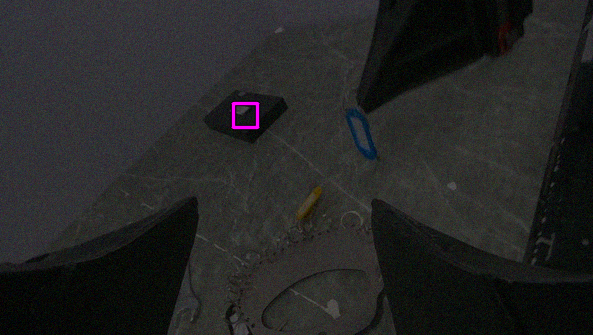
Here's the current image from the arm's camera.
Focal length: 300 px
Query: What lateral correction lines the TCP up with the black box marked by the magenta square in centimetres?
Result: 9.0 cm left
